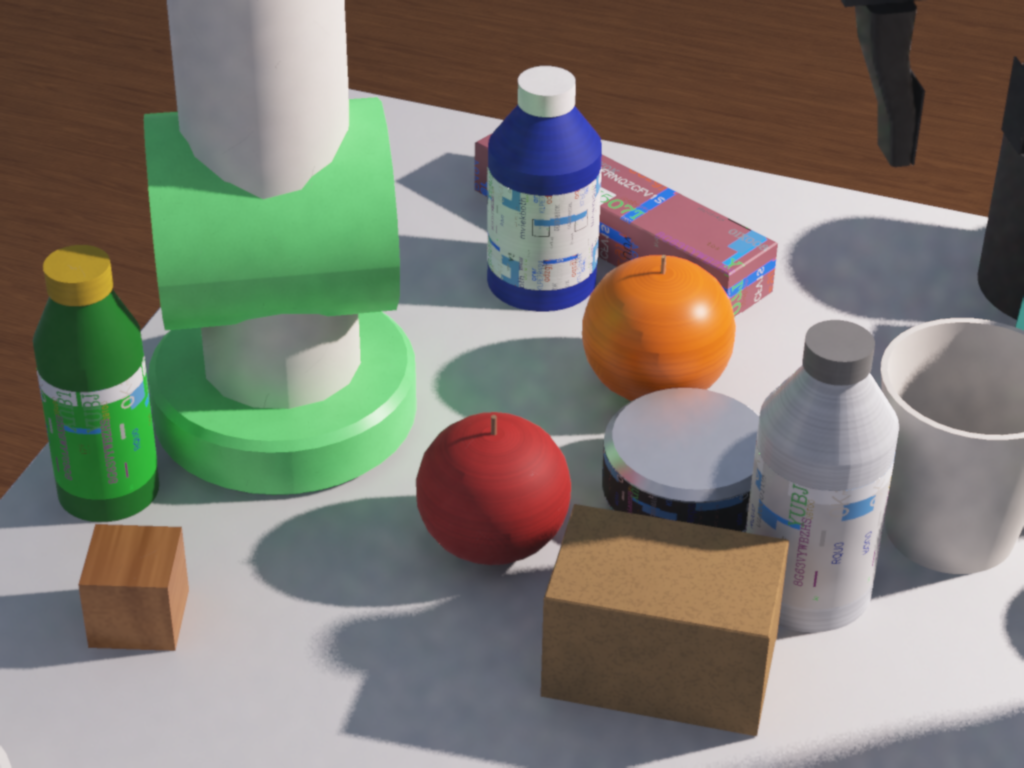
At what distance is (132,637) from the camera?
955mm

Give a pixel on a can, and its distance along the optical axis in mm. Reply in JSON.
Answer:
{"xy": [682, 458], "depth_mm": 1015}

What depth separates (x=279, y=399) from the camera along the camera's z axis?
1038 millimetres

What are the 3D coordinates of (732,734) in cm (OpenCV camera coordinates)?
(9.7, 15.4, 92.4)

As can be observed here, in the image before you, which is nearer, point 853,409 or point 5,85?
point 853,409

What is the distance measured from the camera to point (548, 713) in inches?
36.71

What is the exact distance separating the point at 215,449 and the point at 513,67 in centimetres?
186.5

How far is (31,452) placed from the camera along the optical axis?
2.20 meters

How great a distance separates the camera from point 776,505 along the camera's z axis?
938mm

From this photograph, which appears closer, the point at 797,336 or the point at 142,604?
the point at 142,604

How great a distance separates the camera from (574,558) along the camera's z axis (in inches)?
36.22

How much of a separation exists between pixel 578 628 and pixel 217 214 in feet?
0.82

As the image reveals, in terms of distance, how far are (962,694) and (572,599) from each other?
18.8 centimetres

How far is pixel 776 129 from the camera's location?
8.907 feet

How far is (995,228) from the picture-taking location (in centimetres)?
115.6

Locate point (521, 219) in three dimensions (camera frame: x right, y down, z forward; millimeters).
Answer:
(5, -88, 1130)

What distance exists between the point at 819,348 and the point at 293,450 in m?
0.27

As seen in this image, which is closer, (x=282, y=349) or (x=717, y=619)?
(x=717, y=619)
